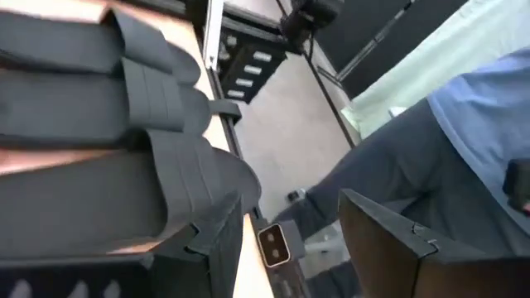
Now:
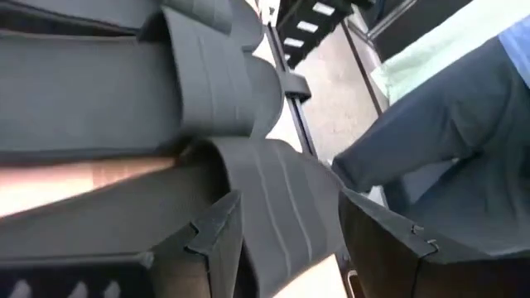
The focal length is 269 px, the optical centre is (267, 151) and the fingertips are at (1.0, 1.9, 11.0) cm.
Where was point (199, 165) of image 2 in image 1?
[144, 151]
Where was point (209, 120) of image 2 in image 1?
[147, 118]
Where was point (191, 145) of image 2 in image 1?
[135, 136]
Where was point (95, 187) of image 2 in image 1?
[63, 162]
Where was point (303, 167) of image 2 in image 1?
[216, 158]
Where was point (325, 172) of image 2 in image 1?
[241, 165]
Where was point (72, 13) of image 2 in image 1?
[62, 62]
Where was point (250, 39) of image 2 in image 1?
[190, 77]
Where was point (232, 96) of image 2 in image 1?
[165, 106]
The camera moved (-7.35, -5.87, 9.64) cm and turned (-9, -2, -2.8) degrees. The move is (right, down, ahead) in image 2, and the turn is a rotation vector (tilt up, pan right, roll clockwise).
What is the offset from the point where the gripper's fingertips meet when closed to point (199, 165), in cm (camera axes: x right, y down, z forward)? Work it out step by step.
Match in image 1: (144, 151)
Lens distortion: small
Without the rotation = (144, 151) rotated by (9, 2, 2.8) degrees = (155, 103)
Disparity in y = 103 - 165 = -62 px
Pixels from centre = 103 - 151 = -48 px
Depth = (focal length * move down - pixels from centre * move ahead) / disparity = (269 * (-5.87) - (-48) * 9.64) / (-62) = (-1579.03 - (-462.72)) / (-62) = -1116.31 / (-62) = 18.0 cm
Right of the camera = (x - centre x) * depth / focal length = (199 - 267) * 18.0 / 269 = -4.6 cm
Down from the camera = (y - centre y) * depth / focal length = (165 - 151) * 18.0 / 269 = 0.9 cm
Offset = (right, down, depth) - fingertips = (-4.6, 0.9, 18.0) - (1.0, 1.9, 11.0) = (-5.6, -1.0, 7.0) cm
Would the fingertips close on that exact spot? no
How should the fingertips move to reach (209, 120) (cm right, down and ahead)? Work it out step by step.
Match in image 1: (147, 118)
Lens distortion: small
Without the rotation = (147, 118) rotated by (9, 2, 2.8) degrees = (157, 69)
Disparity in x = 157 - 209 = -52 px
Pixels from centre = 157 - 267 = -110 px
Depth = (focal length * move right - pixels from centre * move ahead) / disparity = (269 * (-7.35) - (-110) * 9.64) / (-52) = (-1977.15 - (-1060.4)) / (-52) = -916.75 / (-52) = 17.6 cm
Right of the camera = (x - centre x) * depth / focal length = (209 - 267) * 17.6 / 269 = -3.8 cm
Down from the camera = (y - centre y) * depth / focal length = (120 - 151) * 17.6 / 269 = -2.0 cm
Offset = (right, down, depth) - fingertips = (-3.8, -2.0, 17.6) - (1.0, 1.9, 11.0) = (-4.8, -3.9, 6.6) cm
Would the fingertips close on that exact spot? no
